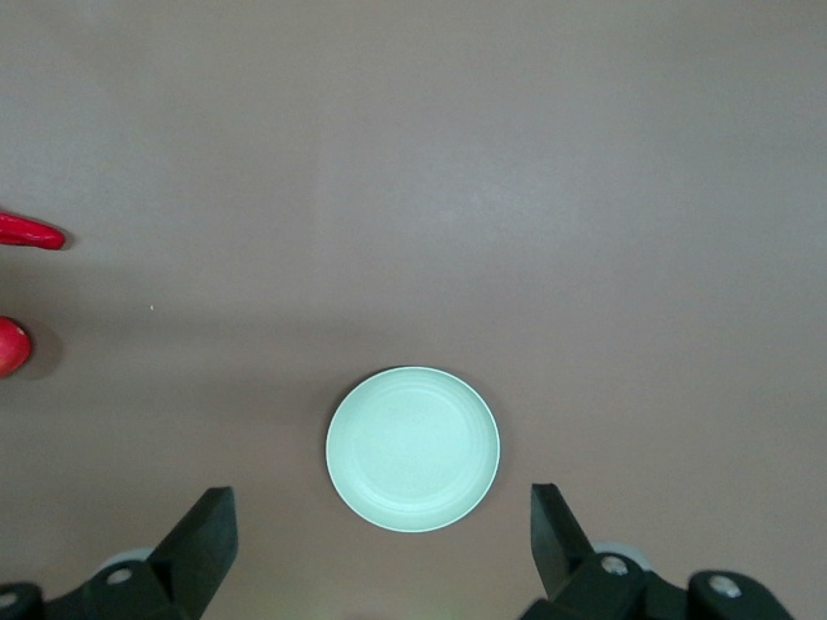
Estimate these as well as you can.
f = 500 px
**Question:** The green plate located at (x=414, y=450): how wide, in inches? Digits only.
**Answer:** 8.9

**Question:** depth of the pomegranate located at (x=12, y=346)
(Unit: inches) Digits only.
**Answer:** 23.1

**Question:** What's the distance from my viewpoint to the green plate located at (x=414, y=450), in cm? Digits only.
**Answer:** 65.8

